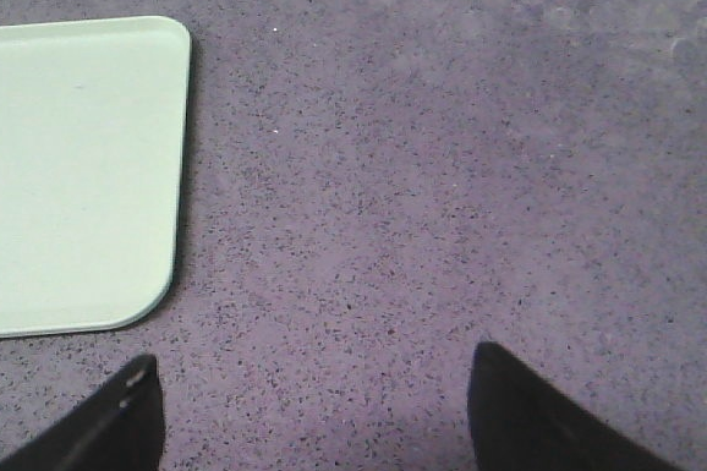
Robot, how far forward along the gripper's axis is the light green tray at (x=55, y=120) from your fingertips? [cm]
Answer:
roughly 33.0 cm
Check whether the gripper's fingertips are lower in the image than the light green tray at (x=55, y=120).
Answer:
yes
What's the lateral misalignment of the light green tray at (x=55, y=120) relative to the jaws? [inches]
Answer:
left by 7.4 in
